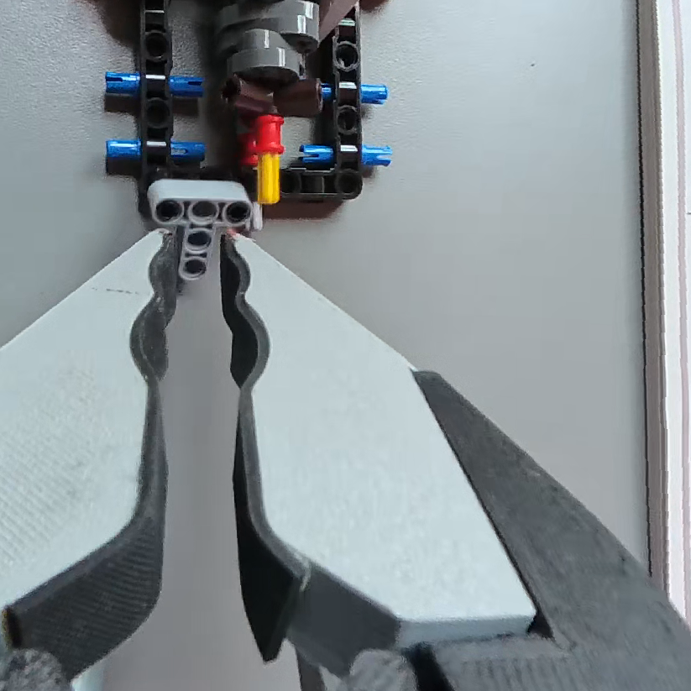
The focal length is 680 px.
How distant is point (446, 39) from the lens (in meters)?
0.191

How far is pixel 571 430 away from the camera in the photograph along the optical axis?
0.208m

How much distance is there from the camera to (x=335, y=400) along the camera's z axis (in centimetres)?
9.3

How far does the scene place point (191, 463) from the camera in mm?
165

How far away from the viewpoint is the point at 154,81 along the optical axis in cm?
15.2
